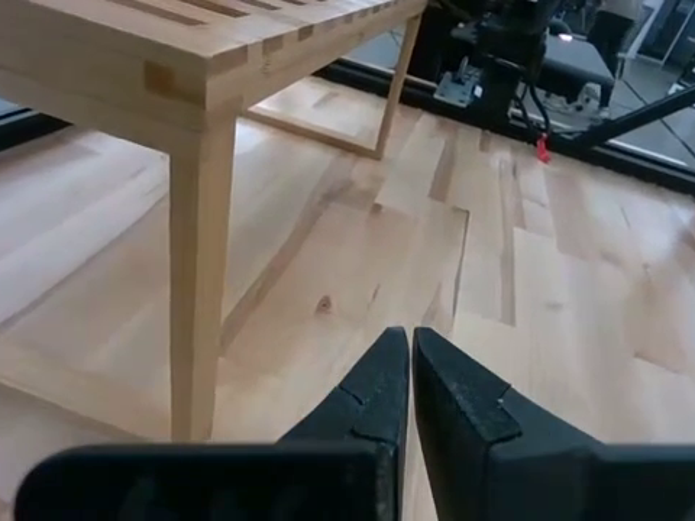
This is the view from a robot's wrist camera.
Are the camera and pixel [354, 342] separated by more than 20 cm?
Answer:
yep
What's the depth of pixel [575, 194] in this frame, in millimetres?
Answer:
561 mm
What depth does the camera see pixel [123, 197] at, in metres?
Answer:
0.359 m
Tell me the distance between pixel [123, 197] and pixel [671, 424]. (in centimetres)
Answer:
40.9 cm
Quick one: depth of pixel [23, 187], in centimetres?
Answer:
34.4 cm
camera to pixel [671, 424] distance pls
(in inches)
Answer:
11.2 in
